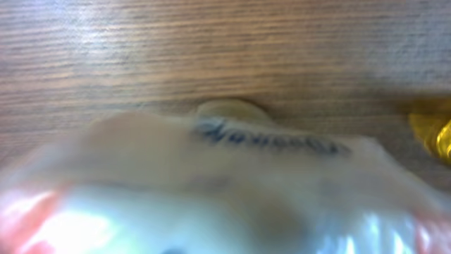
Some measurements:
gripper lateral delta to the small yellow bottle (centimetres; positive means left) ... -12
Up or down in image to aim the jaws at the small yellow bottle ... up
